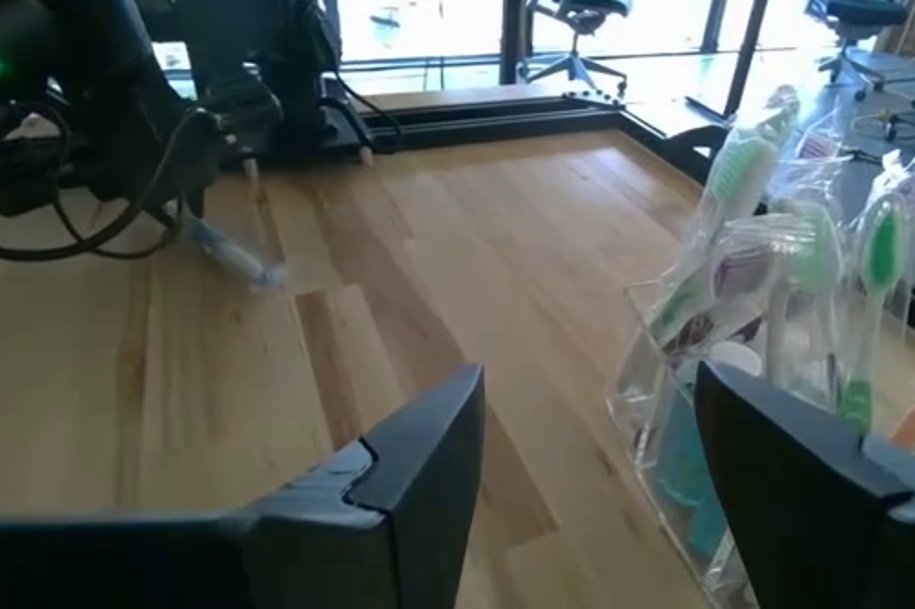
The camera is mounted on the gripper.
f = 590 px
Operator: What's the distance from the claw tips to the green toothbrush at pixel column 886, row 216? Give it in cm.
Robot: Approximately 13.9 cm.
